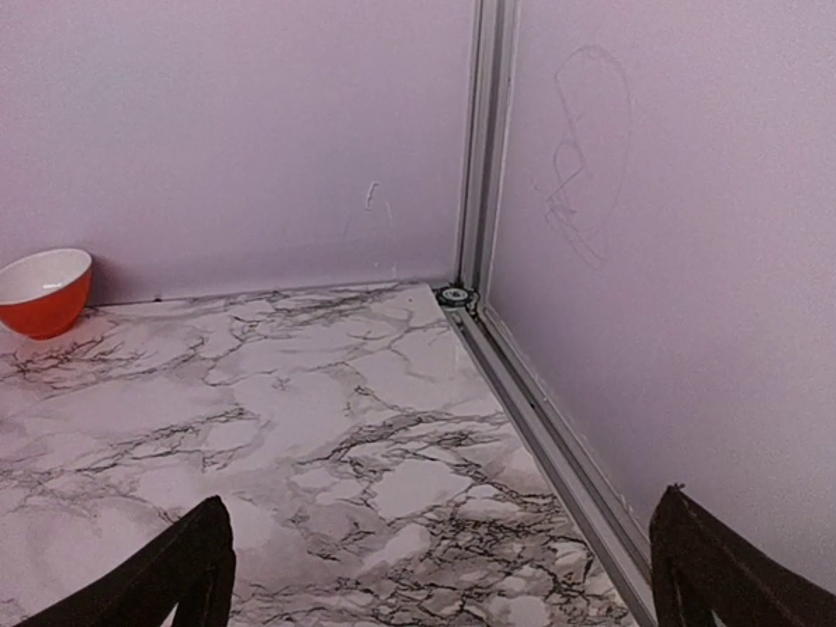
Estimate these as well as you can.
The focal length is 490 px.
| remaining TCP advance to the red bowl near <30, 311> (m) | 0.208 |
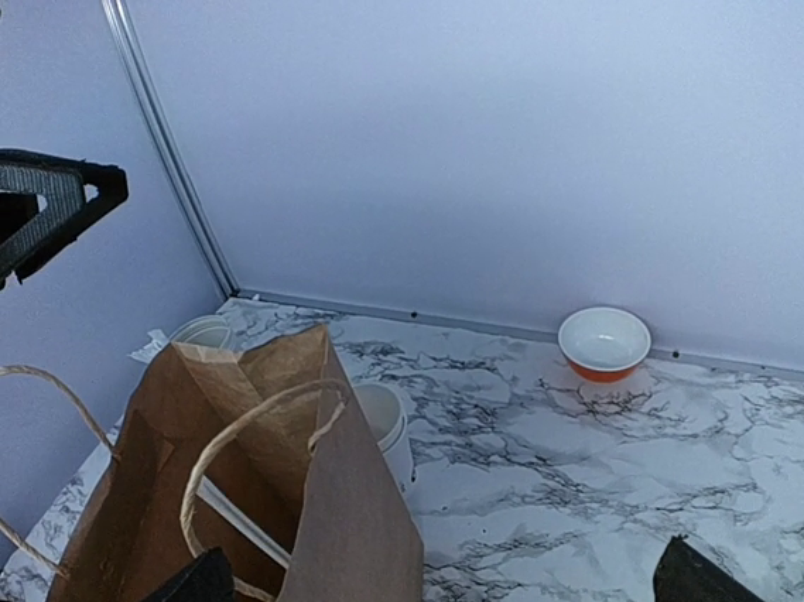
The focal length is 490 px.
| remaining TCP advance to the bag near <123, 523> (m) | 0.095 |
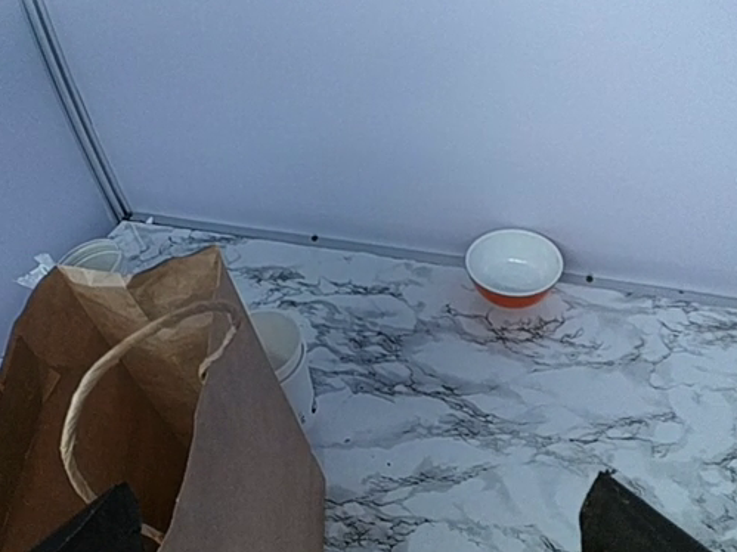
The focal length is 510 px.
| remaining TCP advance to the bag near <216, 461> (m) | 0.081 |
